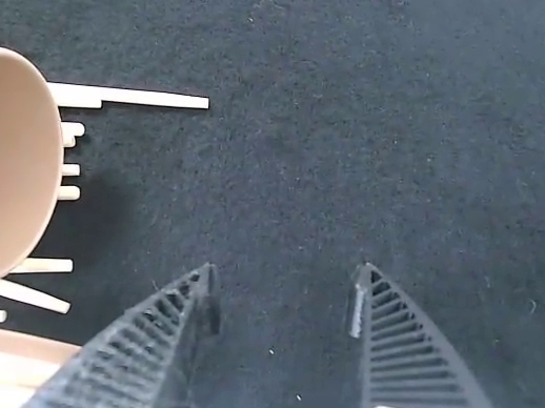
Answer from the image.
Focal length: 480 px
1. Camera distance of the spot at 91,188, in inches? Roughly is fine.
7 inches
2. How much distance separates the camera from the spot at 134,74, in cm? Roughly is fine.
21 centimetres
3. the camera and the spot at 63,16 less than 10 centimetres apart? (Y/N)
N
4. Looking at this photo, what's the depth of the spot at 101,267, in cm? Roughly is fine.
18 centimetres
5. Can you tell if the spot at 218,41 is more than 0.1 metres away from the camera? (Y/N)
Y
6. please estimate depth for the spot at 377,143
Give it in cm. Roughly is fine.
20 centimetres
